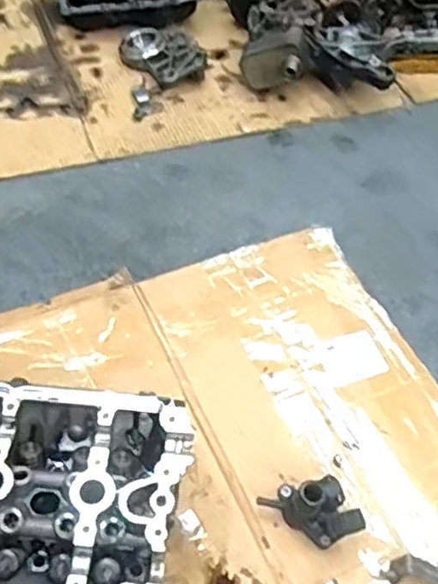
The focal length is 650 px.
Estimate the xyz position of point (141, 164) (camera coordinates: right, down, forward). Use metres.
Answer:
(-0.126, -0.206, 1.053)

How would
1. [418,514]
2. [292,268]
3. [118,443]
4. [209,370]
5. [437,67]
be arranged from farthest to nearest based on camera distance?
[437,67], [292,268], [209,370], [418,514], [118,443]

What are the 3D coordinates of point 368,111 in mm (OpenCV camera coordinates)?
(267, -323, 1182)

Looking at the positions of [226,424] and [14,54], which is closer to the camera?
[226,424]

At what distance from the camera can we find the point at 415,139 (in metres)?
1.144

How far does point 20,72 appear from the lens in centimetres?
113.0

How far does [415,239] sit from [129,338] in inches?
18.12

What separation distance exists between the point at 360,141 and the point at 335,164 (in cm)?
8.4

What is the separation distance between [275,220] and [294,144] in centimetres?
18.5

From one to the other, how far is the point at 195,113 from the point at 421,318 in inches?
20.46

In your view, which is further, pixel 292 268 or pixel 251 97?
pixel 251 97

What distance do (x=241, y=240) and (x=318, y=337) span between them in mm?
209

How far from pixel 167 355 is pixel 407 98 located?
28.31 inches

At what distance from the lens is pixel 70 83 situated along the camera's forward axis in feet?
3.721

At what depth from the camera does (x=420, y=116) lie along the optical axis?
46.78 inches

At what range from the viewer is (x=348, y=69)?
1.142m

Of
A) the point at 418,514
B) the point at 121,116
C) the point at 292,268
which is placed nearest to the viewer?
the point at 418,514

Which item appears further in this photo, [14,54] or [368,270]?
[14,54]

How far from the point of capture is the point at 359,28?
1.200m

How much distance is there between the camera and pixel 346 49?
116.8 centimetres

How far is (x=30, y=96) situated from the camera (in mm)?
1100

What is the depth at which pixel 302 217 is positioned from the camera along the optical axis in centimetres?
99.5

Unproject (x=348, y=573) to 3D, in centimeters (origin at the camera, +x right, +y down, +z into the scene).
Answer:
(13.2, 28.9, 66.7)
